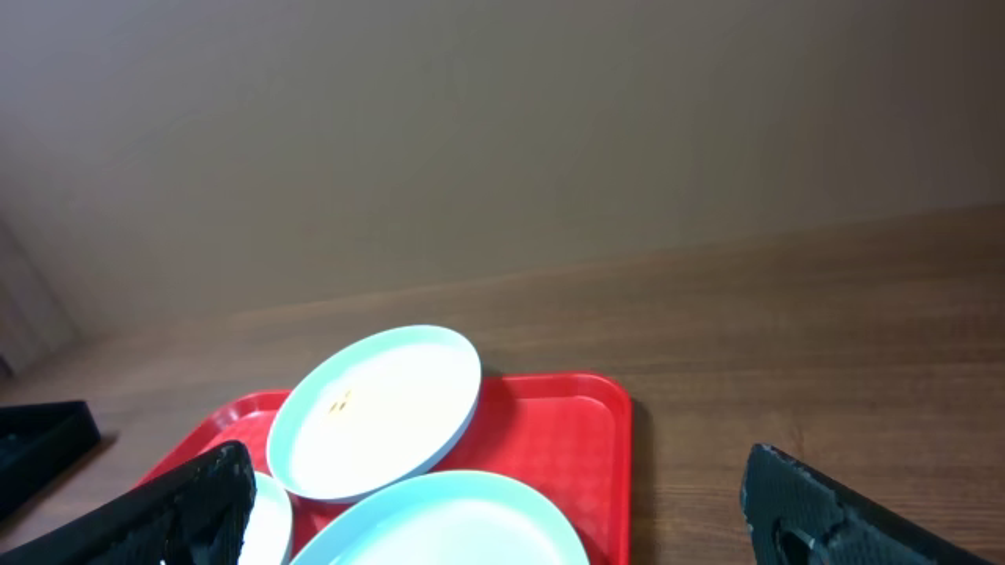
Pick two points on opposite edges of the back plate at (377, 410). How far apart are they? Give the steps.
Real size ≈ 18.3 cm
Edge pixels: (267, 458), (481, 369)
Apparent size = √((481 − 267)² + (458 − 369)²) = 232 px
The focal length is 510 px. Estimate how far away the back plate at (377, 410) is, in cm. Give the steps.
Distance = focal length × real size ÷ apparent size = 510 × 18.3 ÷ 232 = 40.2 cm
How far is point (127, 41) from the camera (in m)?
0.63
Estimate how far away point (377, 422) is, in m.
0.43
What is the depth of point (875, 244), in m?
0.48
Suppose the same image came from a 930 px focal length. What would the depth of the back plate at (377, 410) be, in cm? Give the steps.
Distance = focal length × real size ÷ apparent size = 930 × 18.3 ÷ 232 = 73.4 cm
